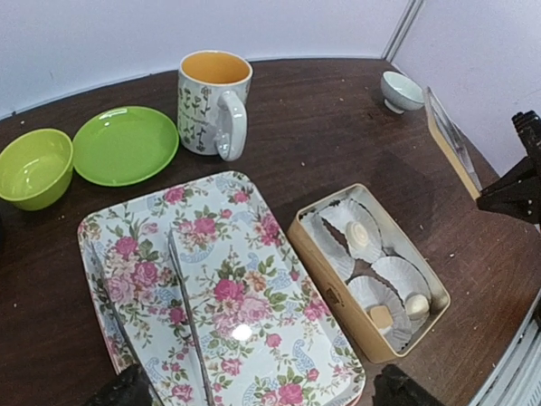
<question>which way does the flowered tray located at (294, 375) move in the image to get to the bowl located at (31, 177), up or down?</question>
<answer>up</answer>
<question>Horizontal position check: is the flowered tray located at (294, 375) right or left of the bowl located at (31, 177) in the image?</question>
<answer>right</answer>
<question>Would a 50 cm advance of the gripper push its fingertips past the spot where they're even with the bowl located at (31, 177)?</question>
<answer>yes</answer>
